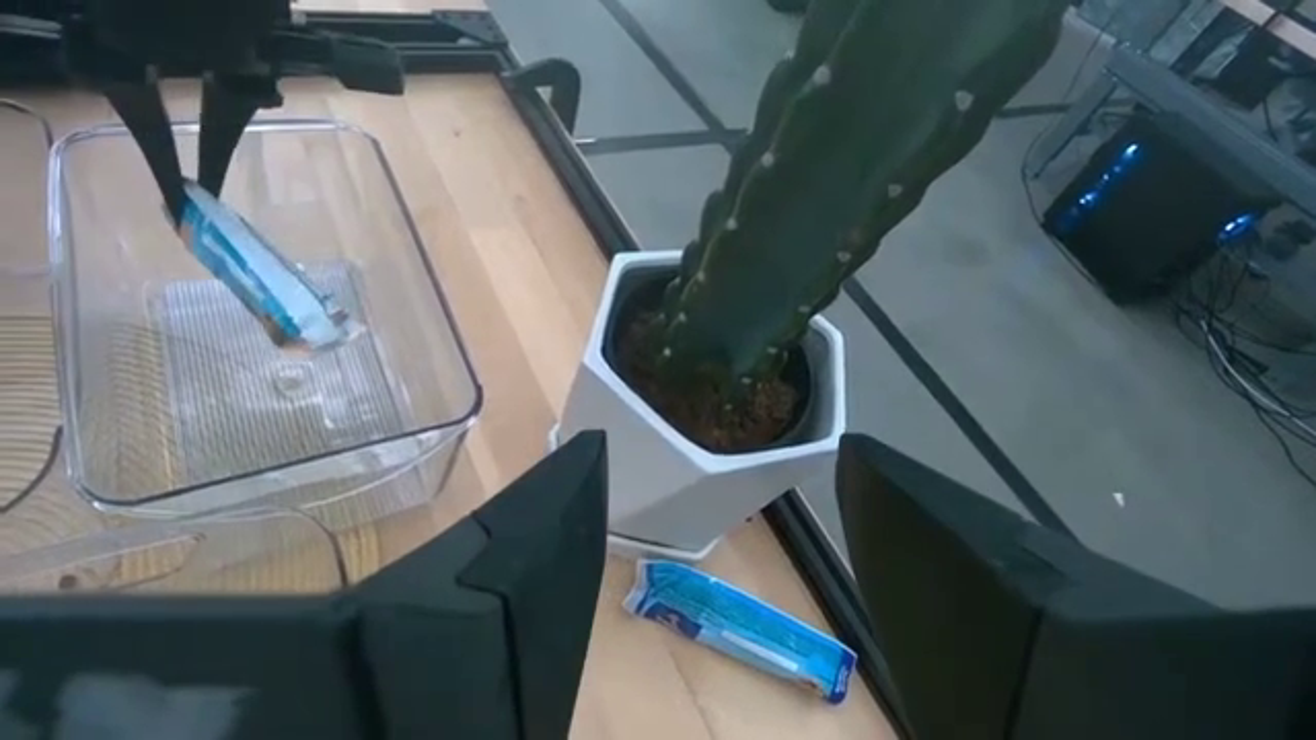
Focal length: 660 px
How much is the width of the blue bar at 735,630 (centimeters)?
3.6 centimeters.
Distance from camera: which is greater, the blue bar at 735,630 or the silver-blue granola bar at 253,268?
The blue bar.
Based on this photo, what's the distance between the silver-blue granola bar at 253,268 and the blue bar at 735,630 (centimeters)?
30.1 centimeters.
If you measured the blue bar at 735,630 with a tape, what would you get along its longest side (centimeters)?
13.1 centimeters.
